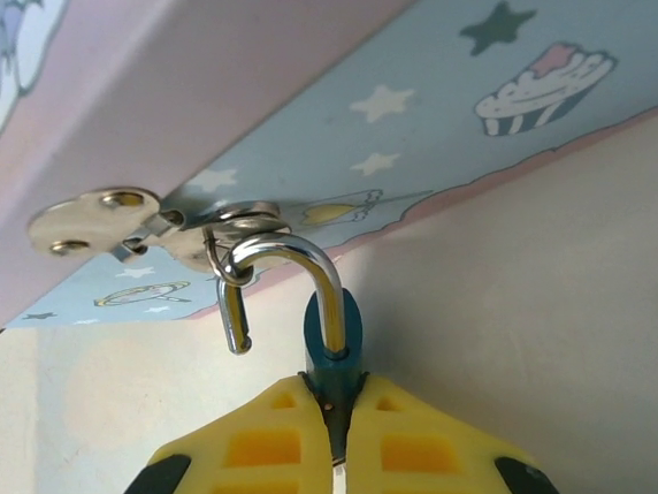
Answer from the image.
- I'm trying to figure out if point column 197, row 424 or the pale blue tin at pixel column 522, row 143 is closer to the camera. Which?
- The pale blue tin at pixel column 522, row 143
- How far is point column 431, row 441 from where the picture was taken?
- 7.1 cm
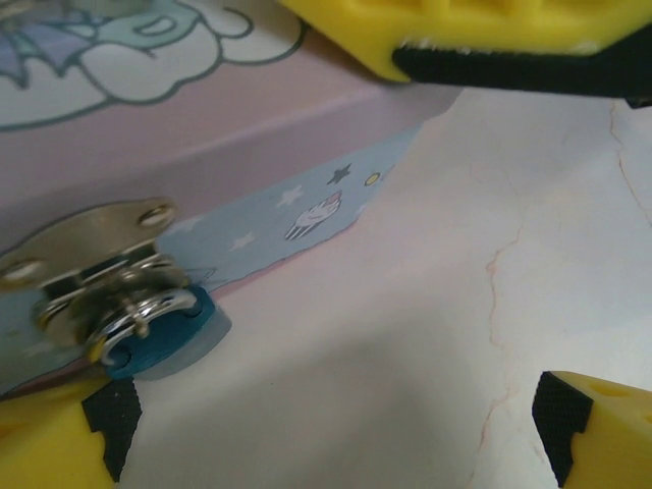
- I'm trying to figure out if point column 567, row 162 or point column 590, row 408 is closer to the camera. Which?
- Point column 590, row 408
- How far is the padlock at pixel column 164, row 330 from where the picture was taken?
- 7.9 cm
